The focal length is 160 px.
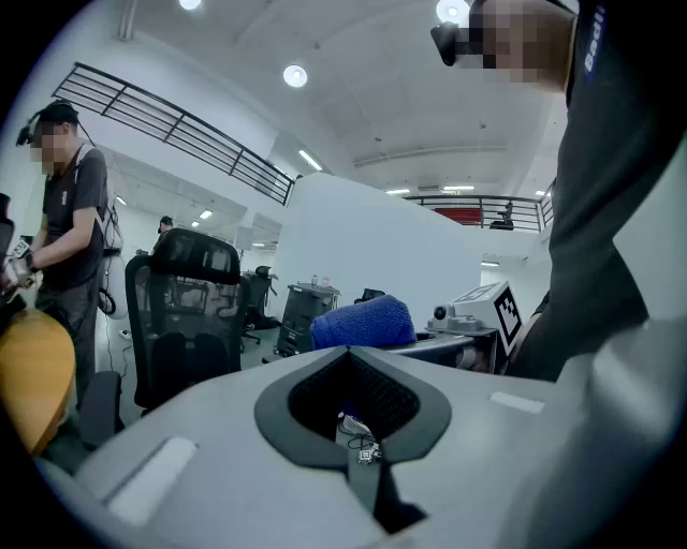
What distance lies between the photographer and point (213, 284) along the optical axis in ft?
1.788

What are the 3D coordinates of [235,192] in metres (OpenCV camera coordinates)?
(-2.289, -1.607, 2.757)

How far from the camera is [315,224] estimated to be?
3015 mm

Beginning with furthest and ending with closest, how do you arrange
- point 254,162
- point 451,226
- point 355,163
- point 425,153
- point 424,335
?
point 355,163 > point 425,153 > point 254,162 > point 451,226 > point 424,335

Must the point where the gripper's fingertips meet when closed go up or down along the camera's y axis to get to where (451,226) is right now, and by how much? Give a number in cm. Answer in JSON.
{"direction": "up", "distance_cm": 61.6}

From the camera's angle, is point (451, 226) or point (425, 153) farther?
point (425, 153)

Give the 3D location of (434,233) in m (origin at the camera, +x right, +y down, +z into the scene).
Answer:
(1.143, -0.486, 1.941)

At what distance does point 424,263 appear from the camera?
1951 millimetres

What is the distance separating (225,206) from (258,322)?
2.615 m

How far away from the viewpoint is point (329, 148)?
173.98 inches

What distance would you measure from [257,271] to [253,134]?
132.04 inches

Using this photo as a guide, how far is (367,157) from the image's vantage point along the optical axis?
493.9 cm

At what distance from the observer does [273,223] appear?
3615 millimetres

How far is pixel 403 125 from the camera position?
11.432 feet

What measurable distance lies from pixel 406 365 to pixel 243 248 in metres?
3.025

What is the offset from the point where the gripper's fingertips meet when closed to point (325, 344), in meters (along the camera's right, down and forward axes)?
(-0.024, 0.004, 0.007)

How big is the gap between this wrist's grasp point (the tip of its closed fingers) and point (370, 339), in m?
0.016

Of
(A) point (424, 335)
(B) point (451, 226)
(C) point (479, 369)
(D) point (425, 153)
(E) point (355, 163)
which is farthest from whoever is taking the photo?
(E) point (355, 163)

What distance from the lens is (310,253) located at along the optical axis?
290.1 cm

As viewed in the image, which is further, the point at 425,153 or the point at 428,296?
the point at 425,153

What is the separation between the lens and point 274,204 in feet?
11.620

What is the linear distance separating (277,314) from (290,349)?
54.61 inches

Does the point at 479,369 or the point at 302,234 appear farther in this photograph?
the point at 302,234

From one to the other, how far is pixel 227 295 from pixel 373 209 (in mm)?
2340

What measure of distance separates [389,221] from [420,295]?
1.142 m

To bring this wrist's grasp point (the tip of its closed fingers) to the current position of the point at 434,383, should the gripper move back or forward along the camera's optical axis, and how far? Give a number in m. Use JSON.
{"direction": "back", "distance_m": 0.057}

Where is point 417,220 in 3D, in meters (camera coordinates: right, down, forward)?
(0.969, -0.692, 2.080)
